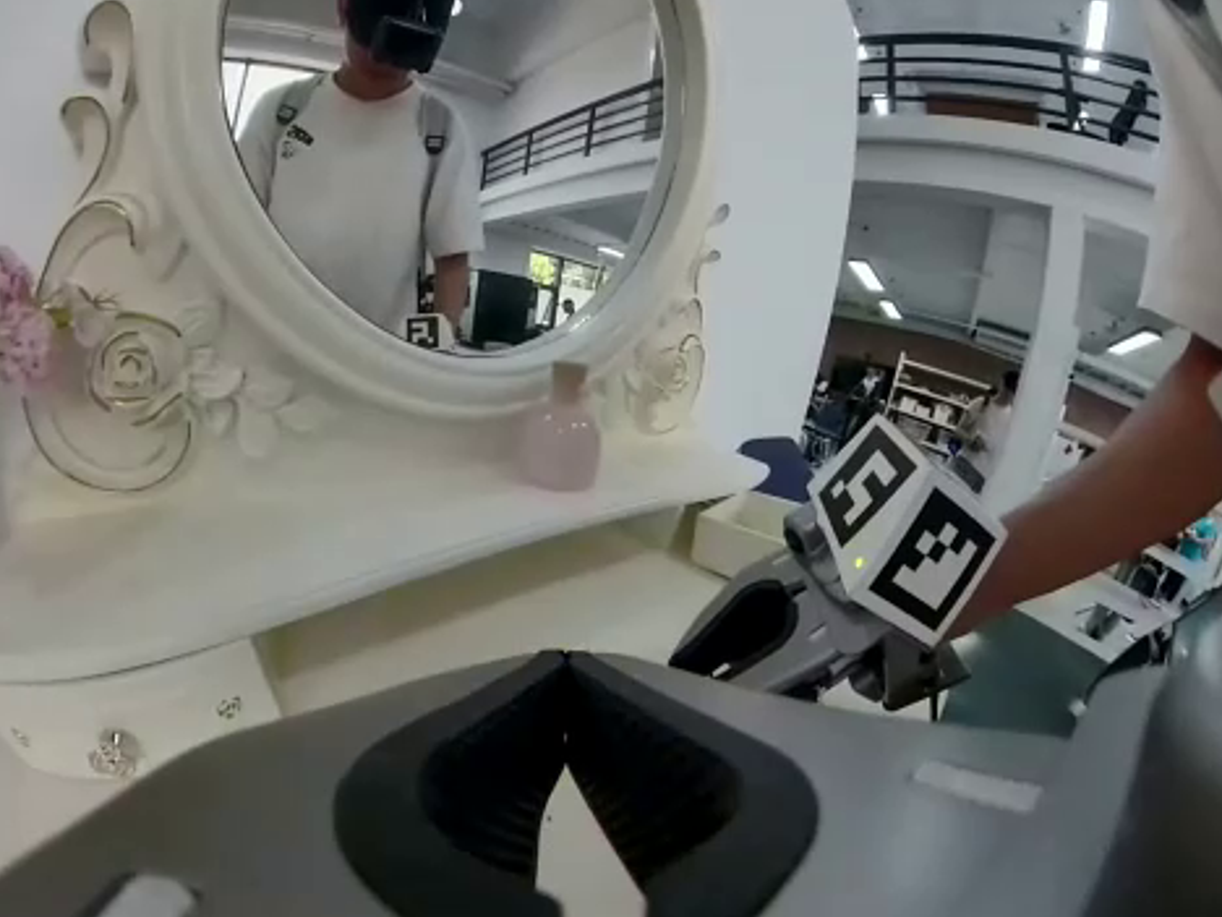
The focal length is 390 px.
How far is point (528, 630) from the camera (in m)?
0.297
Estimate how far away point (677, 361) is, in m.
0.459
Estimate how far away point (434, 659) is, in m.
0.254
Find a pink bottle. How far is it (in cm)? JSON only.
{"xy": [557, 432], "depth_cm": 32.3}
